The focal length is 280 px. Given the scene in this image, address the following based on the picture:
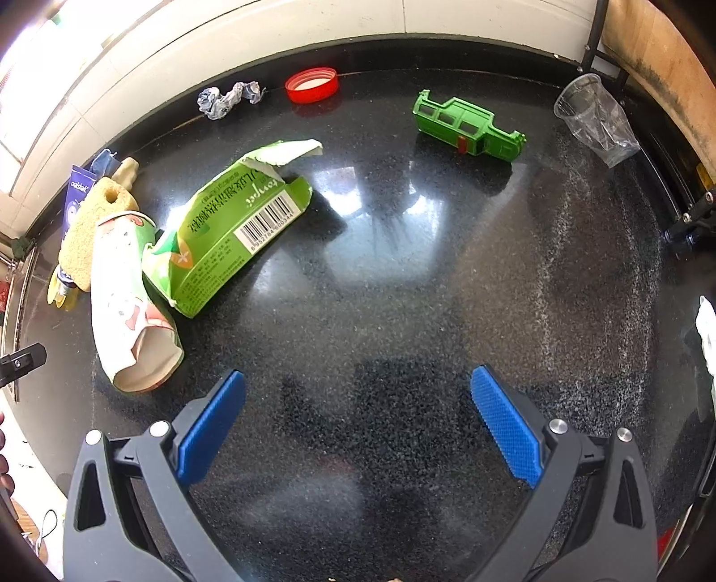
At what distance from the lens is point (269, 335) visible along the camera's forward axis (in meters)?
0.142

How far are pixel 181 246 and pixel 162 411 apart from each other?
0.109m

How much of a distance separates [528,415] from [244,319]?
0.145m

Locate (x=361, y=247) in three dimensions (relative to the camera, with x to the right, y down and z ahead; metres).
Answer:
(0.000, -0.025, 0.152)

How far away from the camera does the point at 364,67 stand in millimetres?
215

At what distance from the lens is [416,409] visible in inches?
4.76

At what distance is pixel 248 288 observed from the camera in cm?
15.2

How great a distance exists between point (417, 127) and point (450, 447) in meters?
0.212

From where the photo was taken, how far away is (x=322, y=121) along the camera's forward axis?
195 mm

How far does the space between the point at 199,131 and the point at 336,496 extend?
34.6 cm

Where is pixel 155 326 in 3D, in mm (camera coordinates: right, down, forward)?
(-110, 18, 116)

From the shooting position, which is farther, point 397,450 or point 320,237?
point 320,237

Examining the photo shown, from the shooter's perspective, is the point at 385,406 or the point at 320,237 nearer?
the point at 385,406

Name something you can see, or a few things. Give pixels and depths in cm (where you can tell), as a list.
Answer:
- red cap [312,84]: 20.8 cm
- white tiled wall [269,49]
- black stand [692,220]
- crushed carton [130,309]: 11.2 cm
- torn green box [233,228]: 14.3 cm
- clear plastic cup [595,119]

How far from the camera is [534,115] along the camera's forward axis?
17.8 cm

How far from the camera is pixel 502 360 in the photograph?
4.82 inches

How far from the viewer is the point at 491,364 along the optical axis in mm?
123
